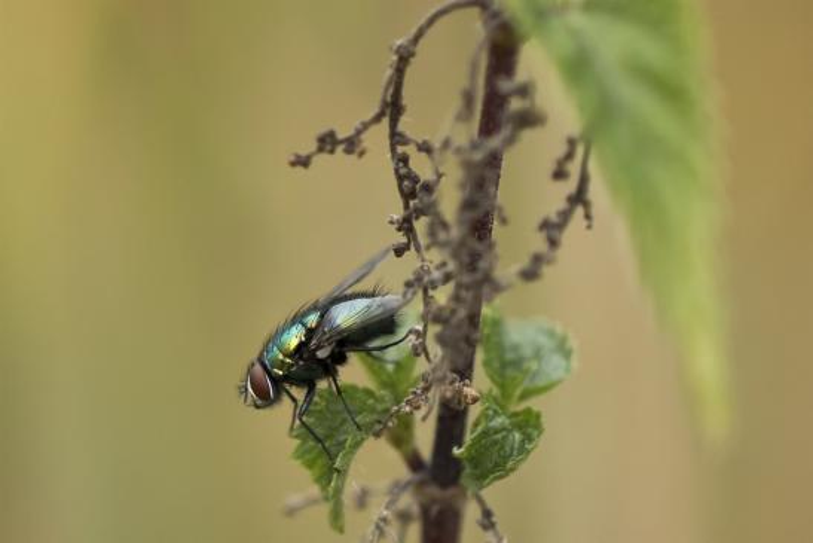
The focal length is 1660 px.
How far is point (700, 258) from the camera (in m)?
0.052
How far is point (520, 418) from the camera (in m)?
0.071
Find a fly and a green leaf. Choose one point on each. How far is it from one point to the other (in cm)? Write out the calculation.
Fly: pixel (321, 345), depth ≈ 8.3 cm
Green leaf: pixel (336, 441), depth ≈ 7.3 cm
Gap in the image plane ≈ 0.4 cm
Depth gap = 8.3 - 7.3 = 1.0 cm
Distance = sqrt(gap in the image plane^2 + depth gap^2) = sqrt(0.4^2 + 1.0^2) = 1.1 cm
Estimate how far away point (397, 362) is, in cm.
7.7
